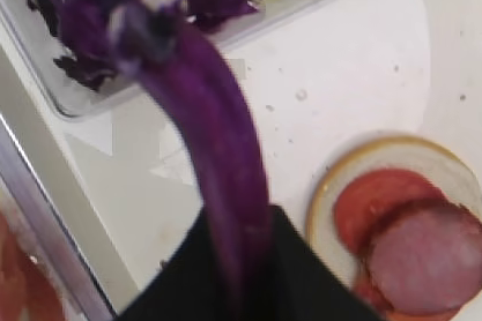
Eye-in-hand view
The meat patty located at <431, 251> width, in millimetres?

~58 mm

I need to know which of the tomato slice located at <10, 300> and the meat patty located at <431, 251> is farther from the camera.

the meat patty

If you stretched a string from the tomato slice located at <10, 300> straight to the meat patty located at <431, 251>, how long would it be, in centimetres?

~18.7 cm

